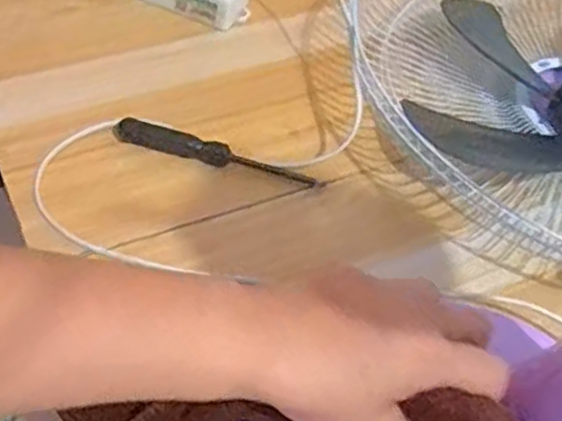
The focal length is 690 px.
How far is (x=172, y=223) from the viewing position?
0.48 meters

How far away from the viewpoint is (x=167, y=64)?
1.900 feet

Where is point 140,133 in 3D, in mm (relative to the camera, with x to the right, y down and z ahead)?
(-110, -60, 526)

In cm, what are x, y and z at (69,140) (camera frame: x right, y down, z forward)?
(-16.2, -5.4, 51.0)

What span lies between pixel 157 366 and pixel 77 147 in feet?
0.89

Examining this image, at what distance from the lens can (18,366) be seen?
25.0cm

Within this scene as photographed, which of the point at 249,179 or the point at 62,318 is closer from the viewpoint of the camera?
the point at 62,318

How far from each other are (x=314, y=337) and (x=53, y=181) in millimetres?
258

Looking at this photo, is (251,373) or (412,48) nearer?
(251,373)

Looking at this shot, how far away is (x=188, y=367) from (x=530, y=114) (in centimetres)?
41.8

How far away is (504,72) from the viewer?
2.061 feet

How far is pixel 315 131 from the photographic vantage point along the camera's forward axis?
567 millimetres

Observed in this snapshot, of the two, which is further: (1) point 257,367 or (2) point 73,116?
(2) point 73,116

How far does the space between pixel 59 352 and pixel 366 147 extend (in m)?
0.35

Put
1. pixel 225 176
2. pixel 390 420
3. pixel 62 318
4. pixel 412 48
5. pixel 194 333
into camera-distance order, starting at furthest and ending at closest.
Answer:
pixel 412 48 → pixel 225 176 → pixel 390 420 → pixel 194 333 → pixel 62 318

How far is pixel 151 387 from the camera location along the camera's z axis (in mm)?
286

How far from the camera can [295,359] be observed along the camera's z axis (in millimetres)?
310

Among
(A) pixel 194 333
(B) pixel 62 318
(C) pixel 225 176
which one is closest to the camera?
(B) pixel 62 318

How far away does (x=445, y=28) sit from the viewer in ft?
2.11

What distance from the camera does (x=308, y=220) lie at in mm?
506

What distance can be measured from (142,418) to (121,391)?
112 mm

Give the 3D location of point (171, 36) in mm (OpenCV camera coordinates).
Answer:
(-98, -154, 601)

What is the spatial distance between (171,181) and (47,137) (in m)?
0.10
